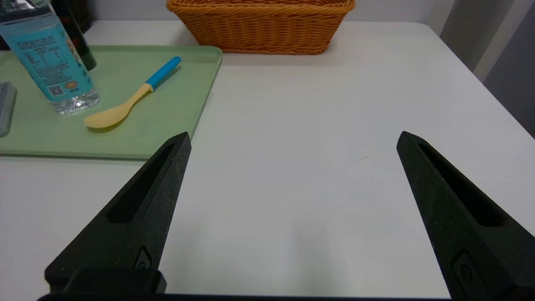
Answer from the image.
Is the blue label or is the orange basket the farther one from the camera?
As for the blue label and the orange basket, the farther away is the orange basket.

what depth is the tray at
The picture puts the tray at a depth of 329 mm.

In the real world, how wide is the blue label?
The blue label is roughly 56 mm across.

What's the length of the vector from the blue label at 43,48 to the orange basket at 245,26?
The real-world distance between the blue label at 43,48 and the orange basket at 245,26 is approximately 263 mm.

